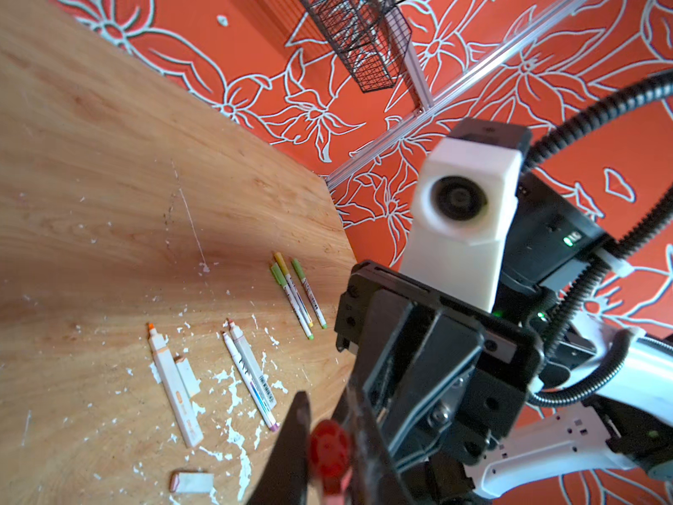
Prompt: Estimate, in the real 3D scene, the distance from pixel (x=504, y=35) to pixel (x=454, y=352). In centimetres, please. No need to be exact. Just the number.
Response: 96

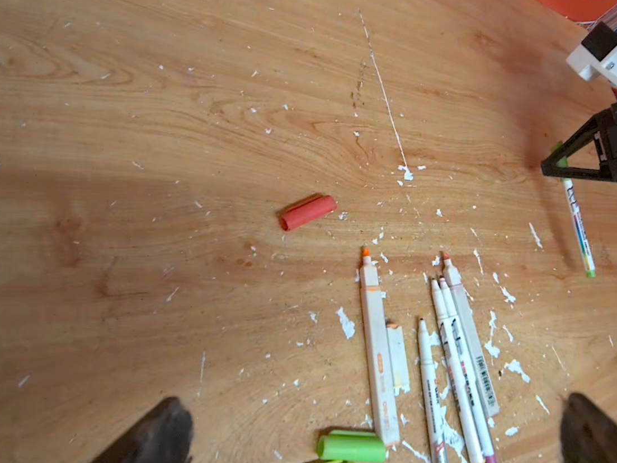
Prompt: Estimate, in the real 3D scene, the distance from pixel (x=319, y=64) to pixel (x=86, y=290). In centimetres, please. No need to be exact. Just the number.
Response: 23

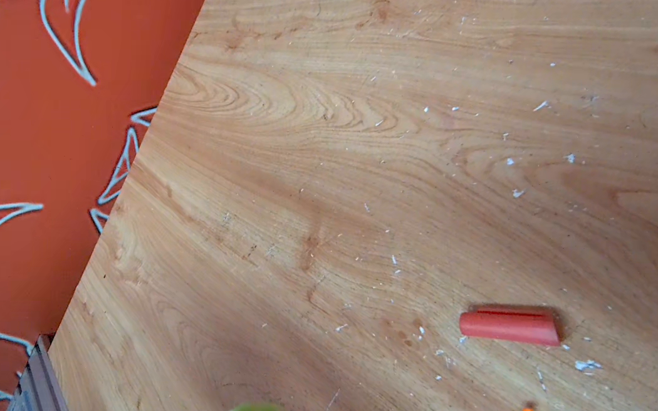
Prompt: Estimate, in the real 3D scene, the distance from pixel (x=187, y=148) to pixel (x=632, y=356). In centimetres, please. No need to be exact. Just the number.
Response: 39

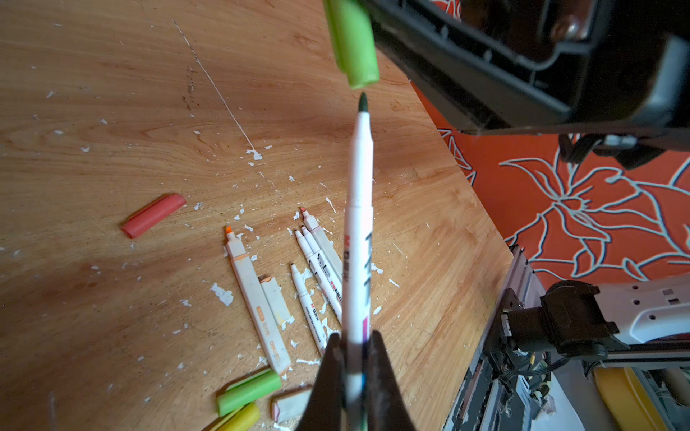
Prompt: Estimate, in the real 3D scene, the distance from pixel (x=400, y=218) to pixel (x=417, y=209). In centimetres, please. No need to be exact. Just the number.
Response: 6

